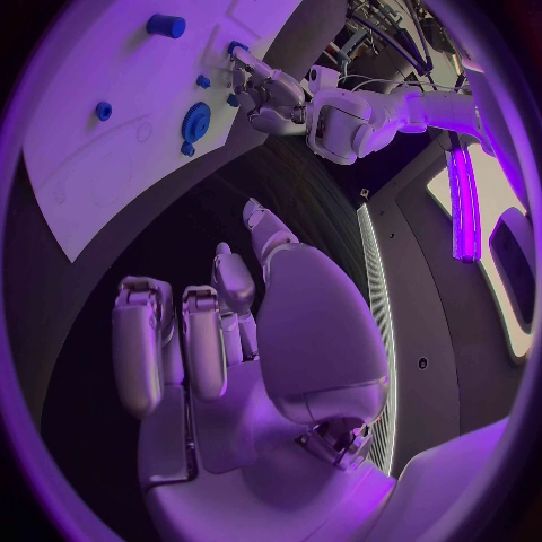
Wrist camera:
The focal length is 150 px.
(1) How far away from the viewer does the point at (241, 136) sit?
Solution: Roughly 40.6 centimetres.
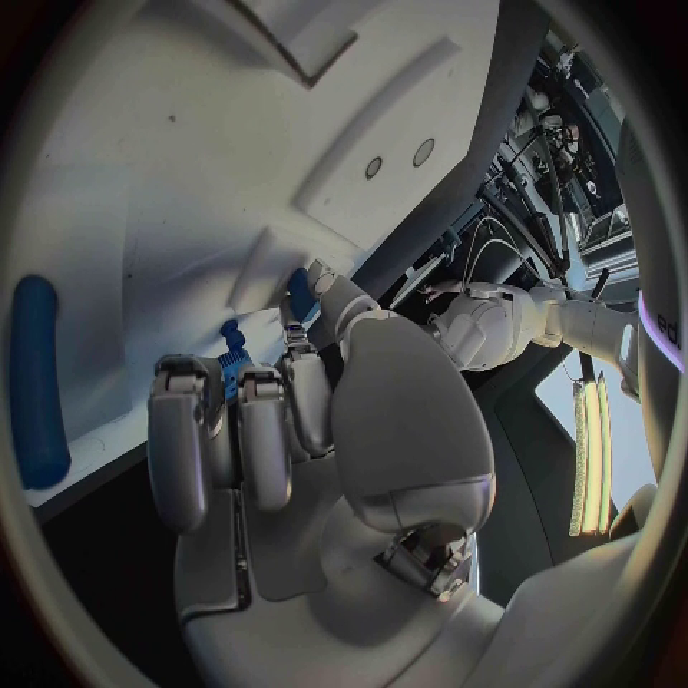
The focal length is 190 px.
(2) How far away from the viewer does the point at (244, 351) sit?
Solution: Roughly 16.8 centimetres.
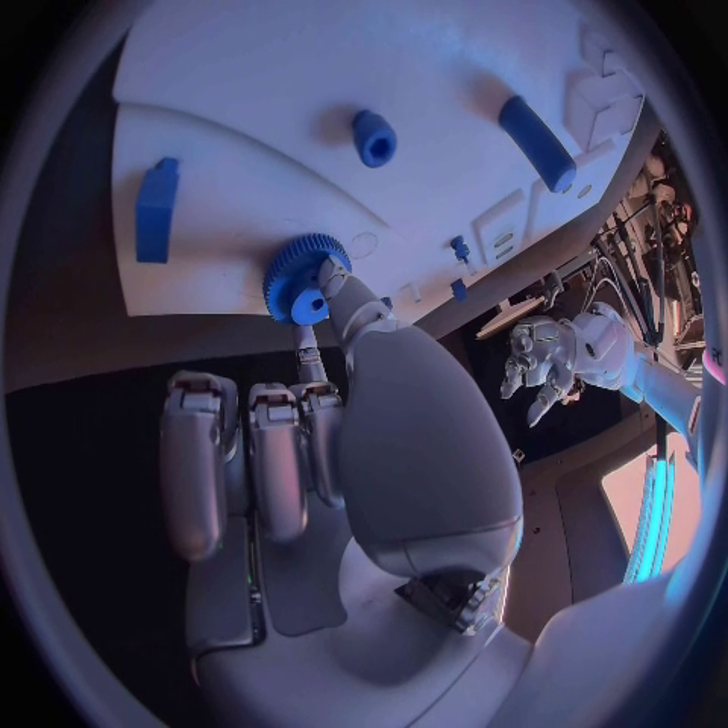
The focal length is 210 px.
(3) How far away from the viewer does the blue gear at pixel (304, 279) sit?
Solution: Roughly 11.7 centimetres.
